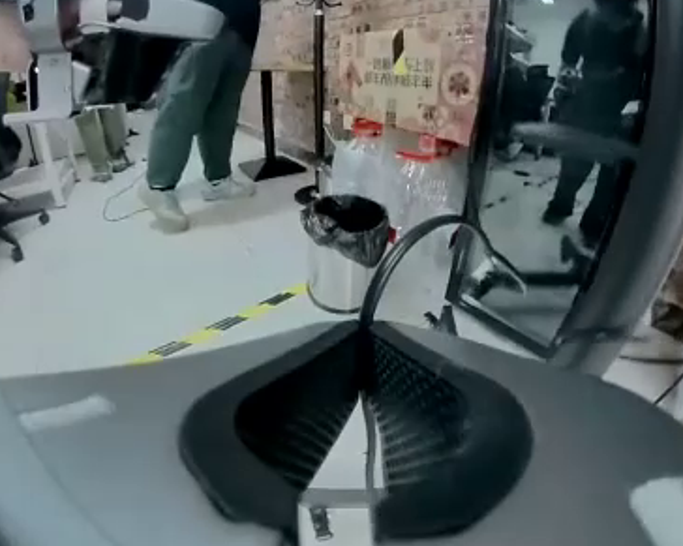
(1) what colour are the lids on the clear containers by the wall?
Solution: The lids are red.
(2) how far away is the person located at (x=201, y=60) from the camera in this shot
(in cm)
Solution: 86
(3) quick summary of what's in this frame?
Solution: A wrist or gripper camera view of an indoor workspace, with a dark ribbed gripper up front, a lined bin, clear containers, a mirror-like panel and people standing around.
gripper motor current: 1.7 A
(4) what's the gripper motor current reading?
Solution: The gripper motor current is 1.7 A.
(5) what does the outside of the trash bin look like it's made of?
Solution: It looks like shiny metal.
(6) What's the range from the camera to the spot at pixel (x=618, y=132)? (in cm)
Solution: 32
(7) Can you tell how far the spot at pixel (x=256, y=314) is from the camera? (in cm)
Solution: 86
